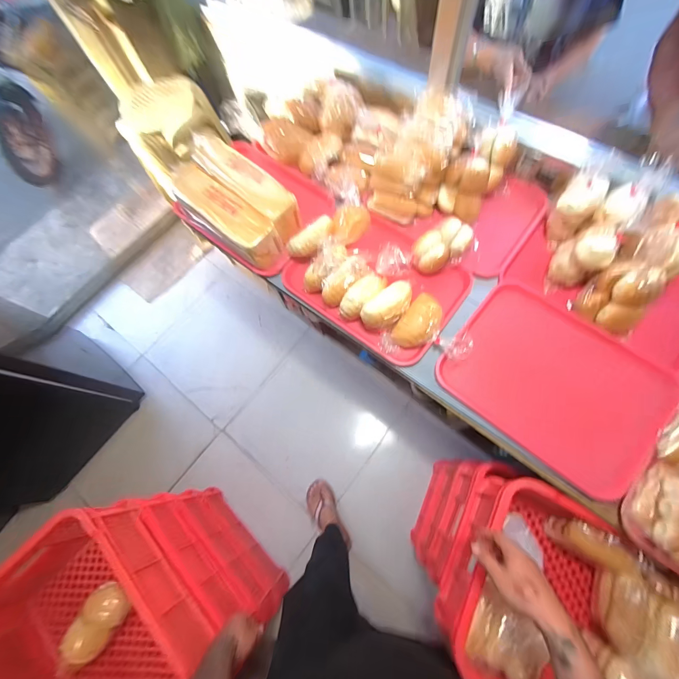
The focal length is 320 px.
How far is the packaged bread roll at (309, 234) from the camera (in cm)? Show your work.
Endpoints: (289, 255), (331, 221)
Real size ≈ 13.4 cm
Apparent size = √((331 − 289)² + (255 − 221)²) = 54 px
Depth = focal length × real size / apparent size = 320 × 13.4 / 54 = 79.4 cm
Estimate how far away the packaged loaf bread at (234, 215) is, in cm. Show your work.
Endpoints: (173, 177), (282, 258)
Real size ≈ 35.3 cm
Apparent size = √((282 − 173)² + (258 − 177)²) = 136 px
Depth = focal length × real size / apparent size = 320 × 35.3 / 136 = 83.1 cm
